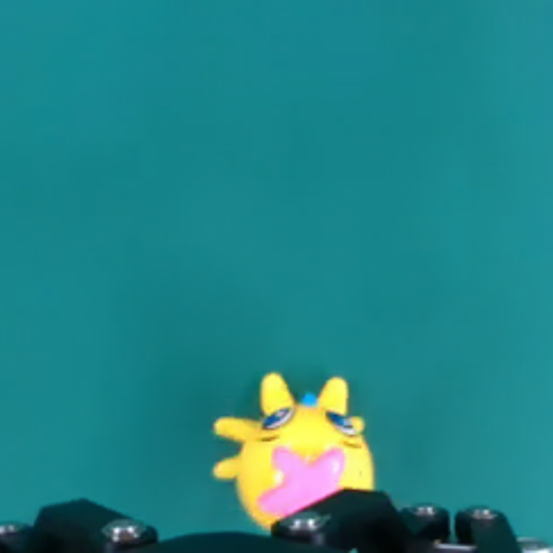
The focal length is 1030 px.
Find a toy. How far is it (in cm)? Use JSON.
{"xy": [303, 460], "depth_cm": 36.6}
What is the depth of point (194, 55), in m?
0.39
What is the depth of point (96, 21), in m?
0.39
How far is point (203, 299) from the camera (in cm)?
38.9
